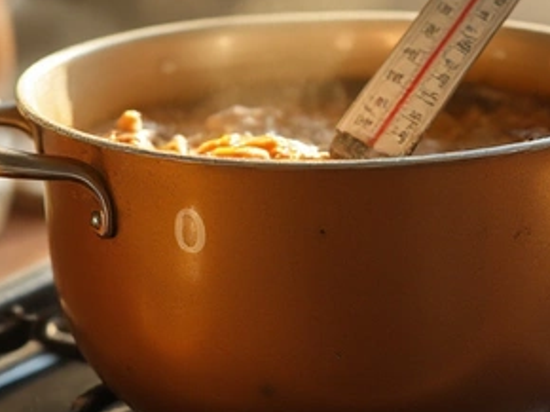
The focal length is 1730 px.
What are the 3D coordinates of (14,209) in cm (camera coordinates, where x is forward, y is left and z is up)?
(123, 19, 0)

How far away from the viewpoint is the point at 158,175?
0.68 meters

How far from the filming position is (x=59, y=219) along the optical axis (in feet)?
2.46

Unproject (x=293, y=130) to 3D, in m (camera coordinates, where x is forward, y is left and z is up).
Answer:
(0.90, -0.01, 0.04)

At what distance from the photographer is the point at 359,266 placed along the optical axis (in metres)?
0.66

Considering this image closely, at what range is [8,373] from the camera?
94cm

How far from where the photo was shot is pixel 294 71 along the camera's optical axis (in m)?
0.92

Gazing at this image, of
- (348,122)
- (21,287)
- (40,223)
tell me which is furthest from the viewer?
(40,223)

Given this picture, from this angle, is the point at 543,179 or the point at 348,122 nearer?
the point at 543,179

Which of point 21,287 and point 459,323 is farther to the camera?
point 21,287

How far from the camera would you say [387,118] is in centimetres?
79

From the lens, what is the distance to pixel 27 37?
1586mm

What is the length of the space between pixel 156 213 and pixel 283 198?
59 mm

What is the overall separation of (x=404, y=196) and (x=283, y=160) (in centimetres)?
7

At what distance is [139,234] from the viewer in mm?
694

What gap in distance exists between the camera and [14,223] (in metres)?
1.21

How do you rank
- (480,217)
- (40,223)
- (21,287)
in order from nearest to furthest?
1. (480,217)
2. (21,287)
3. (40,223)

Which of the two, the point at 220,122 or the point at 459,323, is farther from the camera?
the point at 220,122

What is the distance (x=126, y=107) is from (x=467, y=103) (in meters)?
0.18

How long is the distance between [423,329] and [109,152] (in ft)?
0.47

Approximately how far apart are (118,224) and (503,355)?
6.4 inches

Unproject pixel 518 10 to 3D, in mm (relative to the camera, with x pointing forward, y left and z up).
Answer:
(1567, -221, 177)

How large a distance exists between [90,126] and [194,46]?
79 millimetres
